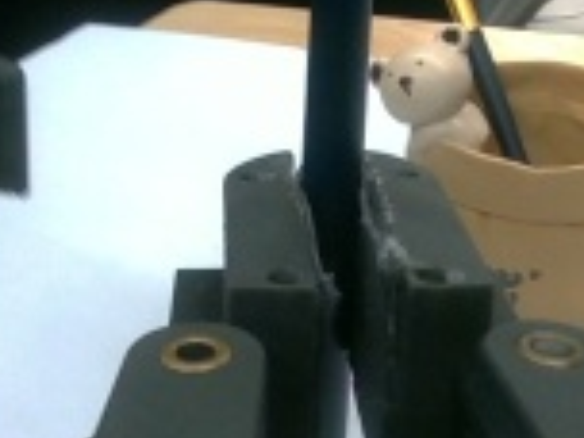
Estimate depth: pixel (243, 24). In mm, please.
~621 mm
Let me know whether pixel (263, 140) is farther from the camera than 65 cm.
no
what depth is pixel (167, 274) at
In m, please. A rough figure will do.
~0.36 m
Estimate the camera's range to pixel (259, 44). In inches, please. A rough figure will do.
~23 in
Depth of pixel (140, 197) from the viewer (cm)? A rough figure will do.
~41 cm
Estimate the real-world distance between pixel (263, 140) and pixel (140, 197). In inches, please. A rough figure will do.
~3 in
